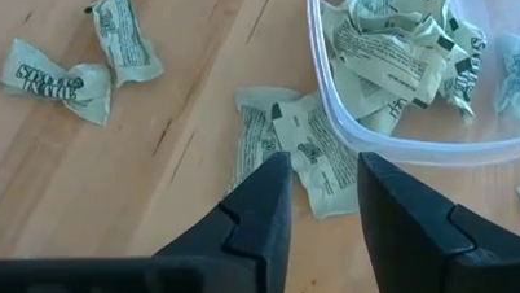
The hand-frame displacement from the fingertips to the pale wrapper at (32, 77) is 13 cm left, 0 cm up and 9 cm forward.
